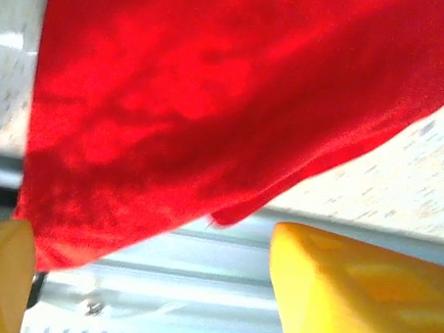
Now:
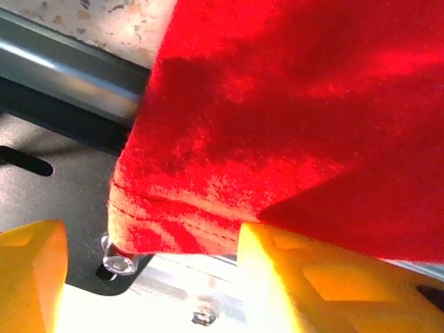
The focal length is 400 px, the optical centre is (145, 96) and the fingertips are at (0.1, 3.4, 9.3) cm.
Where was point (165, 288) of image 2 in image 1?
[64, 294]
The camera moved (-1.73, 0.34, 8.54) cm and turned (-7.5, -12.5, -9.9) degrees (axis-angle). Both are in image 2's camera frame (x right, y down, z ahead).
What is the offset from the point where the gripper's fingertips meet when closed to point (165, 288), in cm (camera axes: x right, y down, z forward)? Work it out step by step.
Same point in image 1: (64, 294)
Lens distortion: small
Corrected for the turn = (64, 294) rotated by (7.5, 12.5, 9.9) degrees = (128, 220)
Shift in y = 220 − 288 = -68 px
Pixels from centre = 220 − 96 = 124 px
Depth = (focal length × move down − pixels from centre × move ahead) / shift = (400 × 0.34 − 124 × 8.54) / (-68) = (136 − 1058.96) / (-68) = -922.96 / (-68) = 13.6 cm
Right of the camera = (x − centre x) × depth / focal length = (165 − 145) × 13.6 / 400 = 0.7 cm
Down from the camera = (y − centre y) × depth / focal length = (288 − 96) × 13.6 / 400 = 6.5 cm
Offset = (right, down, depth) − fingertips = (0.7, 6.5, 13.6) − (0.1, 3.4, 9.3) = (0.6, 3.1, 4.3) cm
Would the fingertips close on that exact spot? no
